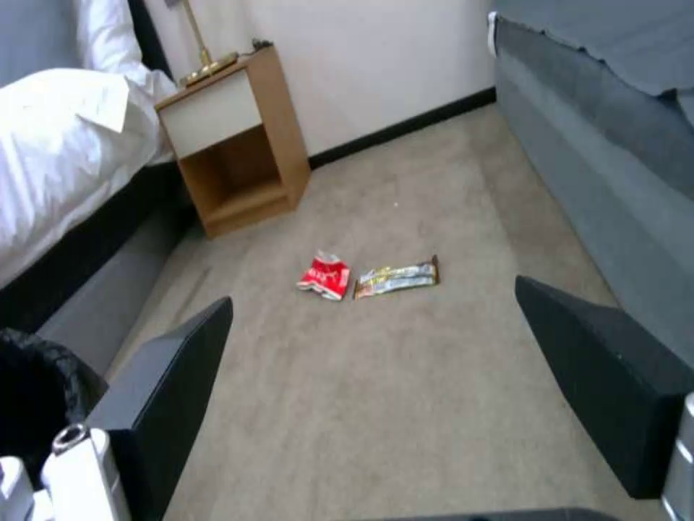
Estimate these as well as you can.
**If you measured from the camera, how much farther would point column 254, row 103 be than point column 47, row 236? I need it in feet.**
1.1

**If you measured from the camera, how much farther would point column 332, row 79 be than point column 247, row 64? I need it in feet.**
1.0

**If you measured from the camera, how much farther would point column 215, row 181 be than point column 456, row 309? I need it in feet.**
2.8

**How far is point column 332, row 79 located from point column 254, row 103? I need it in feet.**
1.3

**Where along the depth axis is point column 239, row 115, counting from the camera? I need it in feet.**
4.1

